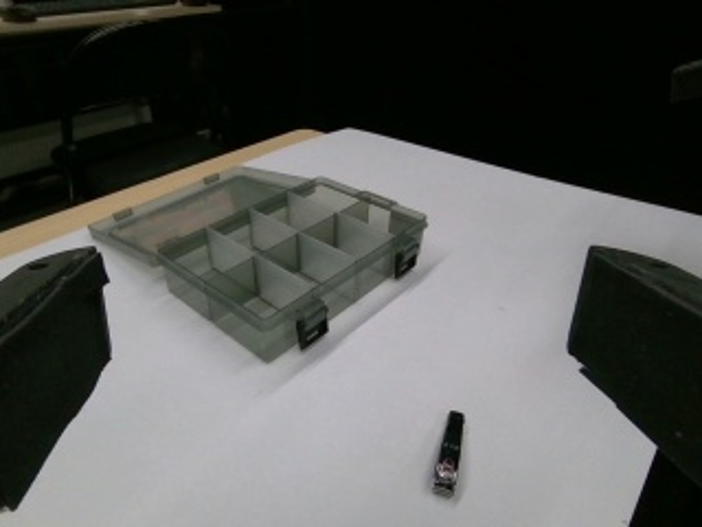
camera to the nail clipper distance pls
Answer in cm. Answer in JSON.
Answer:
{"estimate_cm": 26.4}
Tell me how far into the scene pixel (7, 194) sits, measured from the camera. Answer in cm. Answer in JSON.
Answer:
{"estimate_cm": 176.6}
